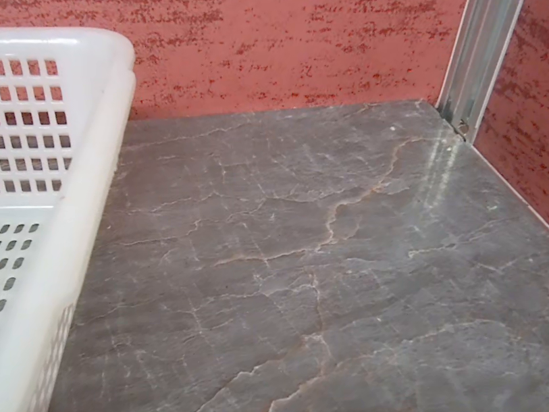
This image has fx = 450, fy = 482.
Q: I need to know which is nearer the camera, the spot at pixel (x=433, y=217) or the spot at pixel (x=56, y=279).
A: The nearer one is the spot at pixel (x=56, y=279).
Q: Tell me the distance between the spot at pixel (x=56, y=279) and the spot at pixel (x=483, y=331). Use cm.
A: It comes to 22.2 cm.
Q: What's nearer the camera in this picture, the spot at pixel (x=163, y=130) or the spot at pixel (x=158, y=338)?
A: The spot at pixel (x=158, y=338) is the nearer one.
Q: At what distance from the camera does the spot at pixel (x=310, y=147) appear, in cm?
A: Roughly 39.1 cm.
Q: From the camera, how far is the spot at pixel (x=500, y=82), in cm?
A: 46.5 cm, roughly.
Q: Checking: how far is the spot at pixel (x=483, y=331) from my camera right now, in cm?
A: It's 25.2 cm away.
